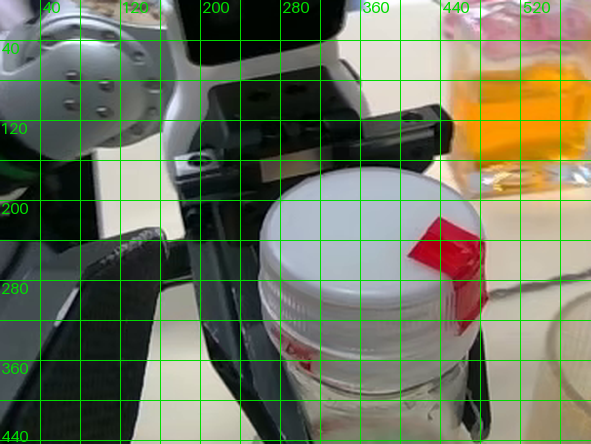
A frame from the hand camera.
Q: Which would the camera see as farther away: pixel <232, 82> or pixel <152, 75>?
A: Farther: pixel <152, 75>
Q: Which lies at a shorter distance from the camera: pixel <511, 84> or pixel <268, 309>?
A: Going with pixel <268, 309>.
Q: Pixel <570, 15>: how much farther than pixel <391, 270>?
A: 28.6 cm farther.
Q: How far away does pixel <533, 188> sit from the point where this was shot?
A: It's 43.4 cm away.
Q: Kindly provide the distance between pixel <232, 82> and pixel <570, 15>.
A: Best guess: 29.8 cm.
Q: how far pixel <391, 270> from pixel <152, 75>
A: Around 17.7 cm.
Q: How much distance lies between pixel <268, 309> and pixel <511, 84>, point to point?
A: Estimated: 33.6 cm.
